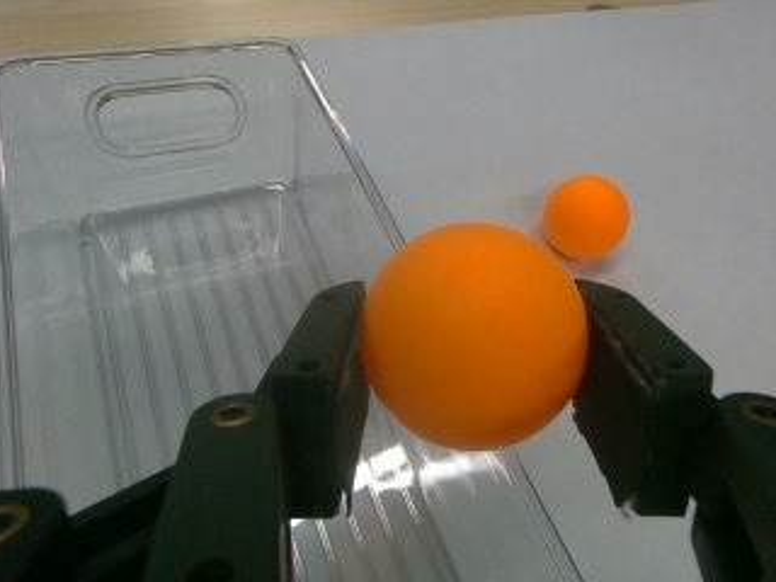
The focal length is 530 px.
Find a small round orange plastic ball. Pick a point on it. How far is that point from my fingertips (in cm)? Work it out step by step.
Where the fingertips would meet: at (462, 326), depth ~ 11.4 cm
Small round orange plastic ball: at (585, 214), depth ~ 23.7 cm
Ahead = object depth - fingertip depth = 23.7 - 11.4 = 12.3 cm
Right of the fingertips ~ 6.6 cm
Down from the fingertips ~ -4.2 cm
Straight-line distance = sqrt(ahead**2 + right**2 + down**2) = sqrt(12.3**2 + 6.6**2 + (-4.2)**2) = 14.6 cm
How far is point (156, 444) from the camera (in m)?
0.180
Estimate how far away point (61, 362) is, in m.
0.190
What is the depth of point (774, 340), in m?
0.256
